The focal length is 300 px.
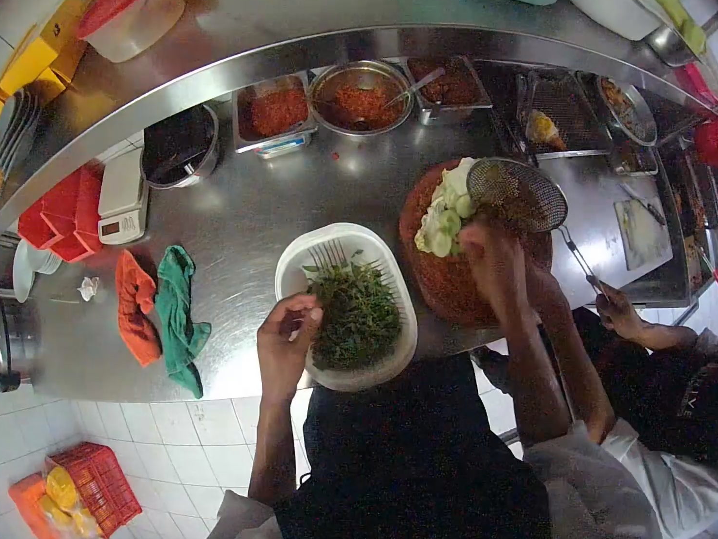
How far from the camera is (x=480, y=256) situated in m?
0.381

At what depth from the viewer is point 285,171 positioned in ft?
1.902

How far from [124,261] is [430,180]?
2.271 feet

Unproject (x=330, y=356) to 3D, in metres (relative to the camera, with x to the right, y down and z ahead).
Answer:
(-0.047, 0.144, 0.476)

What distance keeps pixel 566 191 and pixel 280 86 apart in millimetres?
798

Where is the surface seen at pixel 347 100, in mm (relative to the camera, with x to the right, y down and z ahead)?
(-24, -362, 567)

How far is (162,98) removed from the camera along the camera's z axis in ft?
1.703

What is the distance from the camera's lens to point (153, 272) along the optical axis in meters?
0.531

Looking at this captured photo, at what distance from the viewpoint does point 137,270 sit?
513mm

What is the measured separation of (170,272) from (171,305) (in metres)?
0.069

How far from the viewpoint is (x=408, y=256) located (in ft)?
1.687

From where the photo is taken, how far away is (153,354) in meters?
0.518

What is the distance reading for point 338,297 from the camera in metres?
0.522

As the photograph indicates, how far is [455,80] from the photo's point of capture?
0.543 m

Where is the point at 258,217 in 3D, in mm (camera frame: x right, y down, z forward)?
(-207, -108, 585)

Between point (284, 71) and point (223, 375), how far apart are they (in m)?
0.630
